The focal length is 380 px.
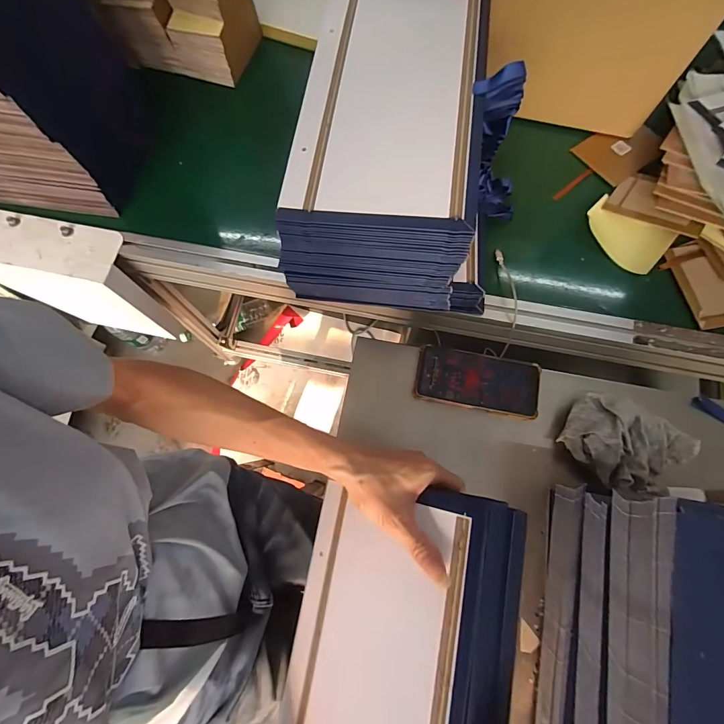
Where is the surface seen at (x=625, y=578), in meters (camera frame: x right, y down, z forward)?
(0.246, 0.203, 0.354)

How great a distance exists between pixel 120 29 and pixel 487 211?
0.778 m

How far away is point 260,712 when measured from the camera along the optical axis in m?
0.456

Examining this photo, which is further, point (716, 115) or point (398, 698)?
point (716, 115)

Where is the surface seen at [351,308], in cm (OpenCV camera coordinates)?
(-1.9, -9.2, 65.7)

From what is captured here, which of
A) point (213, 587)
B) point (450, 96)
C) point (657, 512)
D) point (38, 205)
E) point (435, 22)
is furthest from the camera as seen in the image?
point (38, 205)

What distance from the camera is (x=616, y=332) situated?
1.883 ft

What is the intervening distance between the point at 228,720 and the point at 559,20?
1036mm

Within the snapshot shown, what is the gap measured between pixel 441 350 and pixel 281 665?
0.458 m

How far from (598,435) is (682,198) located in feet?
1.355

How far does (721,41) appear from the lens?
687mm

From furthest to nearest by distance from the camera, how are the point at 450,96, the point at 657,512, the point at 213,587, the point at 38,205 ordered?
the point at 38,205 → the point at 450,96 → the point at 213,587 → the point at 657,512

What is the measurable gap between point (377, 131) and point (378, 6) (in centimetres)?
15.1

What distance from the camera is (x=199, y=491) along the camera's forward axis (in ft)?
1.537

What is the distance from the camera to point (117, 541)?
0.288 meters

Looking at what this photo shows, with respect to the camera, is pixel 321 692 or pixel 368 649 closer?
pixel 321 692

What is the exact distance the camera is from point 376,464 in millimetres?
362

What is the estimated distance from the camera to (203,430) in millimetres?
392

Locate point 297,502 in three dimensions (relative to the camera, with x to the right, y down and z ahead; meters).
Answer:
(-0.096, 0.206, 0.551)

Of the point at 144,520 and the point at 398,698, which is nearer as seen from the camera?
the point at 144,520

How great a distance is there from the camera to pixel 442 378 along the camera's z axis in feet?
1.724

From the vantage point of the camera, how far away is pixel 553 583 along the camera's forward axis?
43.7 cm

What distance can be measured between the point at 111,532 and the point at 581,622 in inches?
17.48
